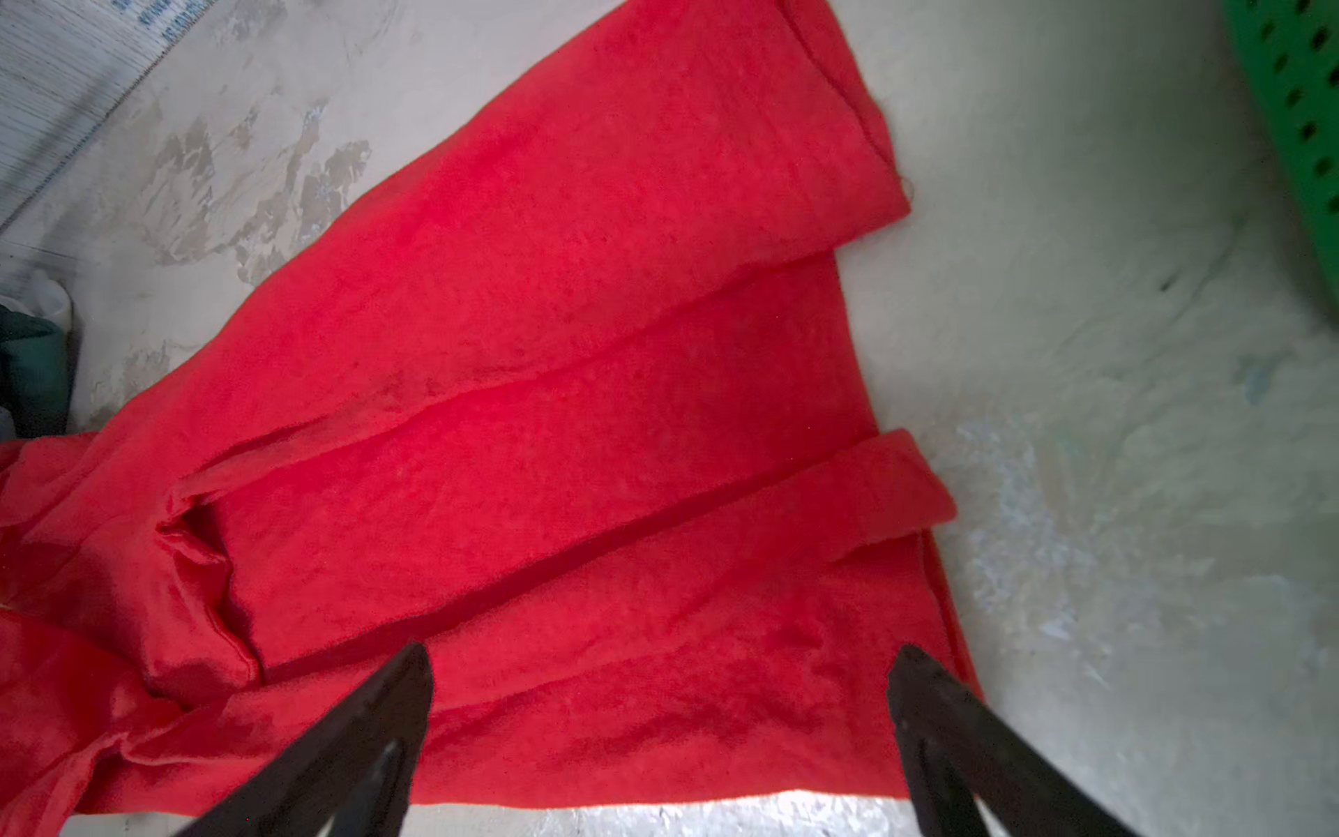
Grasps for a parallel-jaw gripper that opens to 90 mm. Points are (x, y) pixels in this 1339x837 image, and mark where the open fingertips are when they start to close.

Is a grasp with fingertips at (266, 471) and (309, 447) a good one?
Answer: No

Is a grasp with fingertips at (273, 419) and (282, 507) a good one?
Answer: Yes

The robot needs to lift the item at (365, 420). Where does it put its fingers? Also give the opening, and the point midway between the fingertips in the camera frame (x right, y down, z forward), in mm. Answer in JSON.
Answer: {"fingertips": [[283, 424], [291, 496]], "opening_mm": 35, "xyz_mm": [-186, 21, 234]}

